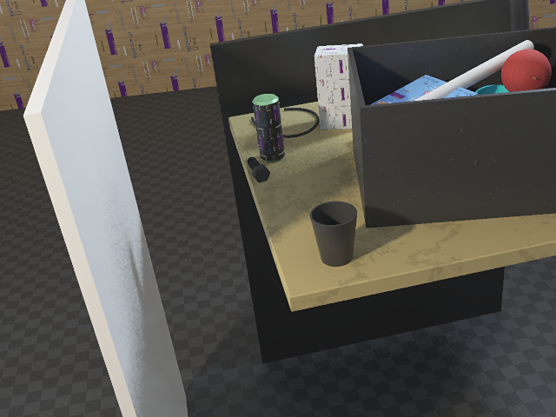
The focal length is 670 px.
Input: Depth estimate for the can at (268, 128), please. Answer in m. Answer in a sentence.
Output: Its depth is about 1.34m.
Input: In this picture, how far from the camera is the box at (334, 86), in m? Tell me briefly.
Output: Estimated at 1.43m.
Input: Distance of the box at (334, 86) relative to the bolt at (258, 170), in m? Answer in a sentence.
Output: That's roughly 0.28m.
